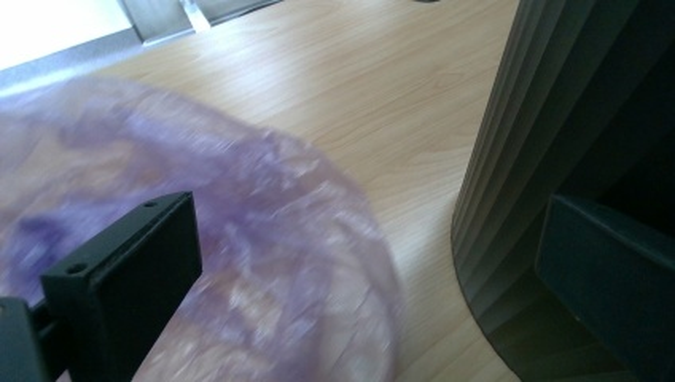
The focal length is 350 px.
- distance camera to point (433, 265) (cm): 20.8
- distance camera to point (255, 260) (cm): 21.2
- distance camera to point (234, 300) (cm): 19.9
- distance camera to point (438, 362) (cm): 17.8
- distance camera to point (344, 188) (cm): 24.2
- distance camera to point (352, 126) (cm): 27.7
